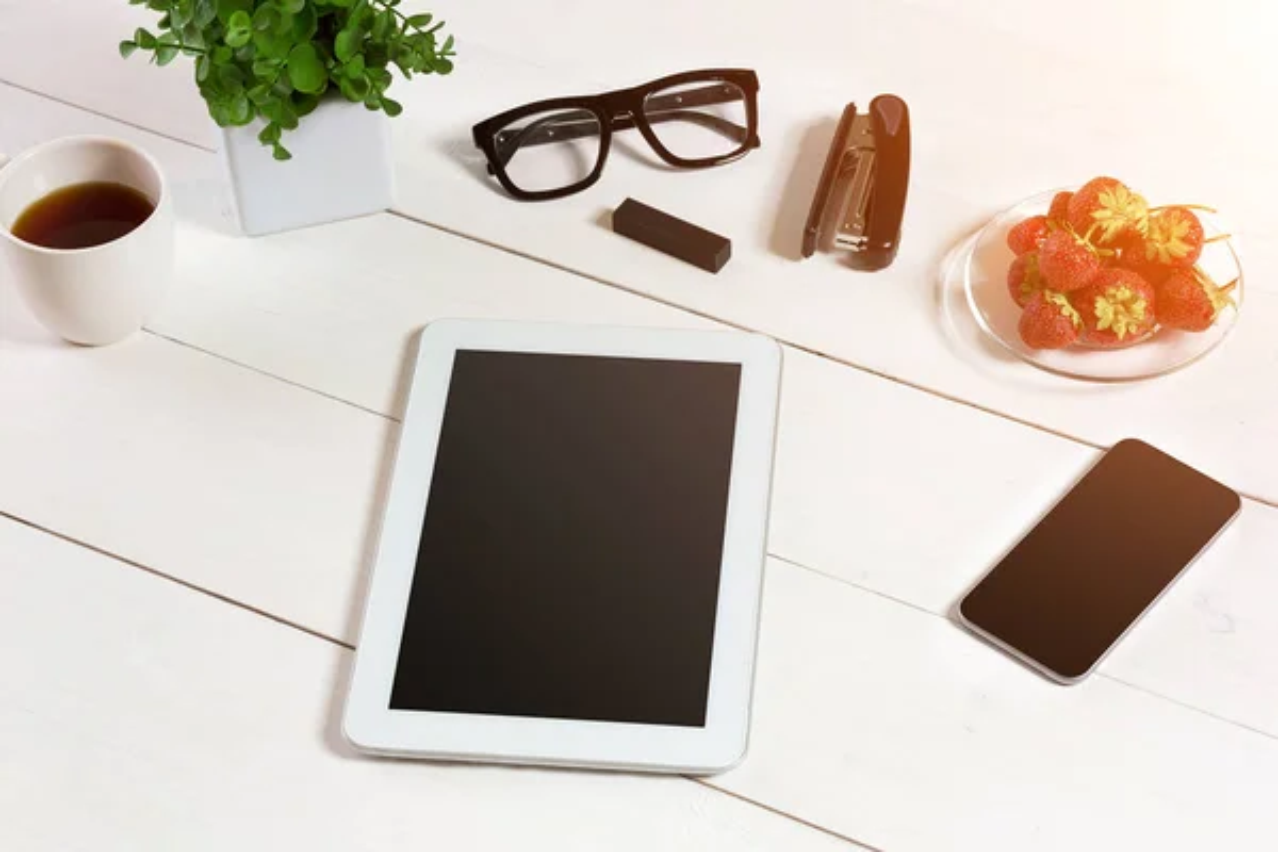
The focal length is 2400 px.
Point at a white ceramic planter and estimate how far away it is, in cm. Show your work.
Location: (312, 171)
Endpoints: (233, 190), (388, 150)
Apparent size = sqrt((388 - 233)**2 + (190 - 150)**2) = 160 px
Physical size ~ 8.0 cm
Depth = focal length * physical size / apparent size = 2400 * 8.0 / 160 = 120.0 cm
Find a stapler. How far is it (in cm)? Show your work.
Location: (863, 184)
Endpoints: (853, 265), (885, 94)
Apparent size = sqrt((885 - 853)**2 + (265 - 94)**2) = 174 px
Physical size ~ 8.7 cm
Depth = focal length * physical size / apparent size = 2400 * 8.7 / 174 = 120.0 cm
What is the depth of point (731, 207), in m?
1.219
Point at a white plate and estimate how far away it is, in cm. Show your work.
Location: (1080, 356)
Endpoints: (963, 282), (1227, 333)
Apparent size = sqrt((1227 - 963)**2 + (333 - 282)**2) = 269 px
Physical size ~ 13.1 cm
Depth = focal length * physical size / apparent size = 2400 * 13.1 / 269 = 116.9 cm
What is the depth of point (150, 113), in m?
1.264
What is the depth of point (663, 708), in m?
1.041
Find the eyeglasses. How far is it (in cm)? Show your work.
Location: (593, 120)
Endpoints: (488, 156), (757, 103)
Apparent size = sqrt((757 - 488)**2 + (156 - 103)**2) = 274 px
Physical size ~ 14.2 cm
Depth = focal length * physical size / apparent size = 2400 * 14.2 / 274 = 124.4 cm
